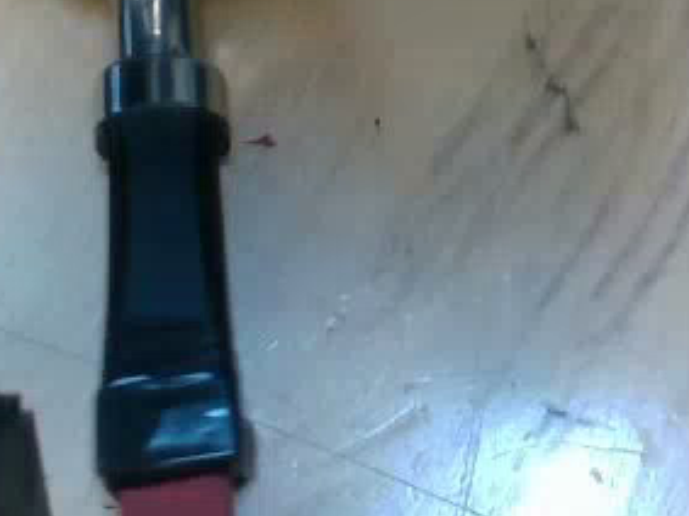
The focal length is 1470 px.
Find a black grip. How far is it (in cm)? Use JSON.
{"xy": [166, 407], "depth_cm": 27.0}
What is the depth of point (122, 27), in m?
0.298
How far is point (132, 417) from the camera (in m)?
0.269
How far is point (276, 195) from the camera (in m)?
0.305
